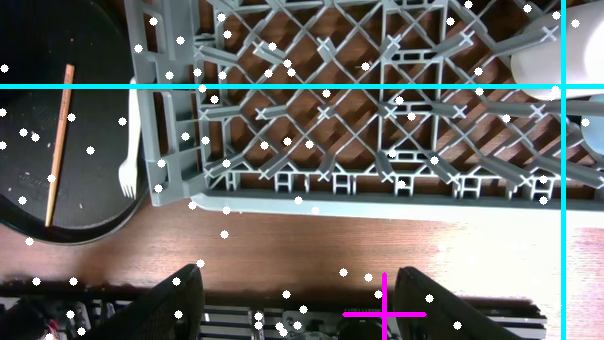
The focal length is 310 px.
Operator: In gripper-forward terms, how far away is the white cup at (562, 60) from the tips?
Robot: Approx. 16.1 cm.
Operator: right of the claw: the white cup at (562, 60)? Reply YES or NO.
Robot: YES.
